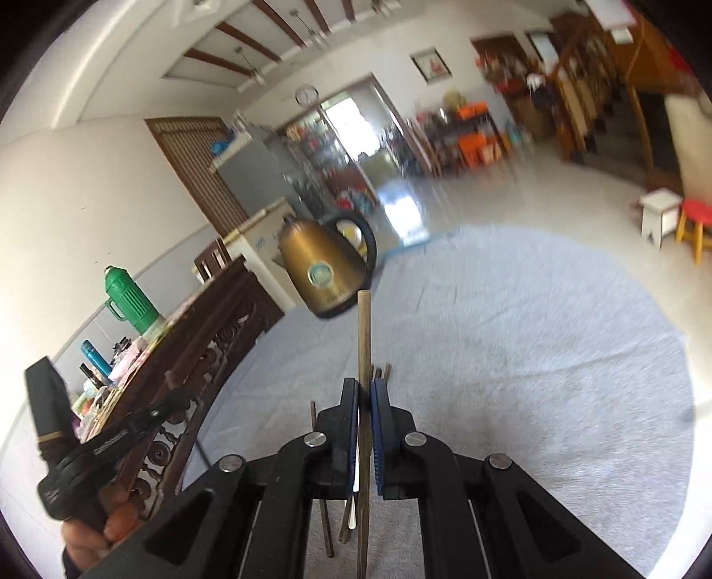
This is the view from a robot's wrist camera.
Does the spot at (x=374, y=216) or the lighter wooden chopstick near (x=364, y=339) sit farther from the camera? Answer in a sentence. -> I'd go with the spot at (x=374, y=216).
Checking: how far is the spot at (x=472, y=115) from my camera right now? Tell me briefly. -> Somewhere near 2.69 meters.
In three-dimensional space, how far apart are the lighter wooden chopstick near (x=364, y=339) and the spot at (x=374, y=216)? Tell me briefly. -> Close to 3.69 meters.
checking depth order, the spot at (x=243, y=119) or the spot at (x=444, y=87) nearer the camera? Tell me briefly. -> The spot at (x=243, y=119), by the look of it.
